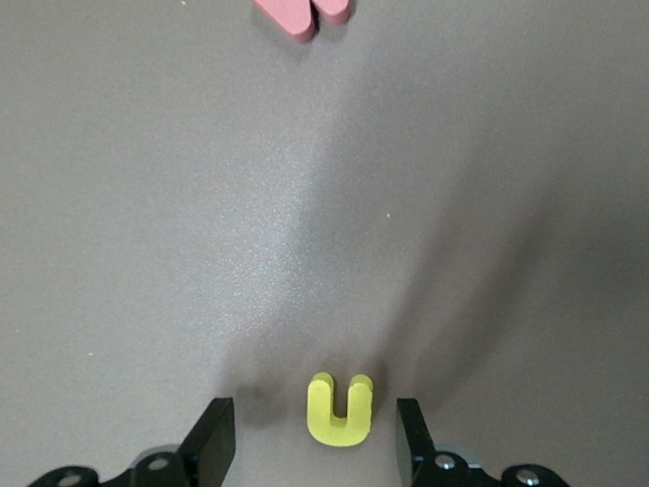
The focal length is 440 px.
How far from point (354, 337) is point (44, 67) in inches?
6.11

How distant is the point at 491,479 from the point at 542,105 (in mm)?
120

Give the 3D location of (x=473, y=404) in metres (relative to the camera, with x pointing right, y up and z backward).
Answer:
(0.055, -0.059, -0.157)

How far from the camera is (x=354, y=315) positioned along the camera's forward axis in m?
0.161

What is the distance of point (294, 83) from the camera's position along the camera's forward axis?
0.159 m

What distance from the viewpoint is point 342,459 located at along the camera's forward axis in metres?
0.164

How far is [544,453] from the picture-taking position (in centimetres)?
15.5

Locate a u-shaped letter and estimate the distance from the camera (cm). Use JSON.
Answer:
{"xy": [339, 433], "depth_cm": 15.7}

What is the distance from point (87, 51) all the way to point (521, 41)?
158 millimetres

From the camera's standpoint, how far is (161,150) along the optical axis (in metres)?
0.167

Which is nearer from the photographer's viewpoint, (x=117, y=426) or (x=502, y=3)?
(x=502, y=3)

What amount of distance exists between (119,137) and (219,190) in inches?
1.71

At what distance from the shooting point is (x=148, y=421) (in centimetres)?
17.3

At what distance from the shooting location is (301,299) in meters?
0.163

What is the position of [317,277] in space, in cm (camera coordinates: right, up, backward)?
(-0.3, -1.3, -16.2)

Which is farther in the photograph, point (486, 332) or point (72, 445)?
point (72, 445)

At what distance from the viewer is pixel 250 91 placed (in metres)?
0.162
